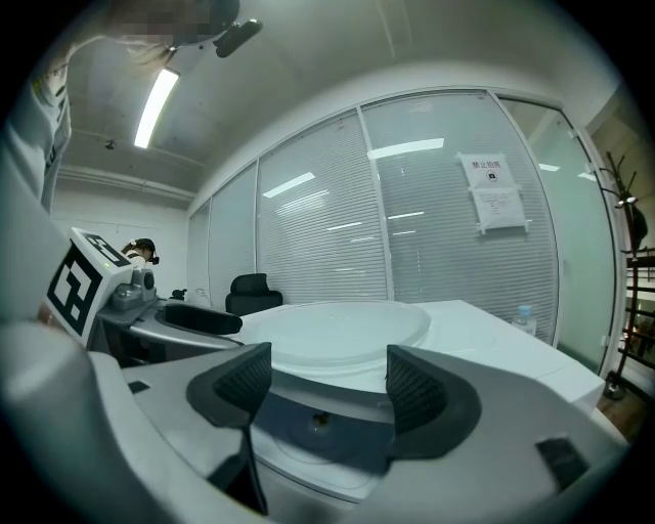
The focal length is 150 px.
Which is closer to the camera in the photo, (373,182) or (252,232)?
(373,182)

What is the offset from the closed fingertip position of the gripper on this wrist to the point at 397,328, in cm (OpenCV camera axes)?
(7.9, 0.8, 4.1)

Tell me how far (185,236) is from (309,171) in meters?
2.719

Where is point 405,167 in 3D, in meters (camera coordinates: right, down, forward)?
(0.448, -0.592, 0.743)

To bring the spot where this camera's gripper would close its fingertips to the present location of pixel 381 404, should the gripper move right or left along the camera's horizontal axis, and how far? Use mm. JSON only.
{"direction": "right", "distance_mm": 41}

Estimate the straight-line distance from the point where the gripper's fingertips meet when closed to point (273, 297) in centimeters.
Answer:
104.1

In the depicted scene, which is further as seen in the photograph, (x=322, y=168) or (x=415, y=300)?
(x=322, y=168)

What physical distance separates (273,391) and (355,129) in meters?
1.365

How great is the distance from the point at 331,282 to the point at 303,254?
0.929ft

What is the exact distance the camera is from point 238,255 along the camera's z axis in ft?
4.580

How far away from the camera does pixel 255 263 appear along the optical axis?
1.266 m

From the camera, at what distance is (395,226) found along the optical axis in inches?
30.92

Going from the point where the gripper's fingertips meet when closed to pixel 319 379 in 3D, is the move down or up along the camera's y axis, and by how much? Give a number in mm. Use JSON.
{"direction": "down", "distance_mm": 29}

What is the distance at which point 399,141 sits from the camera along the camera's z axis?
74.5cm

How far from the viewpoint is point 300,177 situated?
1072 mm

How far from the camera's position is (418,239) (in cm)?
73.4

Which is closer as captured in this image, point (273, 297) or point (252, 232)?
point (273, 297)

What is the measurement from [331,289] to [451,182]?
932 millimetres

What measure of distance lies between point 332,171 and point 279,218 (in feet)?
1.734

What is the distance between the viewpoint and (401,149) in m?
0.745

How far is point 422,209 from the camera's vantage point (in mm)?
718

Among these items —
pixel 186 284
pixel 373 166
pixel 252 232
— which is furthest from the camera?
pixel 186 284

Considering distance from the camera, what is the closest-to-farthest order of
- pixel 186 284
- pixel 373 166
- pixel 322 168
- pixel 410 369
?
pixel 410 369 → pixel 373 166 → pixel 322 168 → pixel 186 284

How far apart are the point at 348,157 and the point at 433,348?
1142mm

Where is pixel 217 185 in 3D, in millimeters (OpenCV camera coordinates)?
(-1499, -1138, 1682)

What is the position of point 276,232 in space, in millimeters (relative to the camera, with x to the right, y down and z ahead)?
(-405, -290, 1168)

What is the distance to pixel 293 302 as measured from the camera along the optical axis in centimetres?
109.3
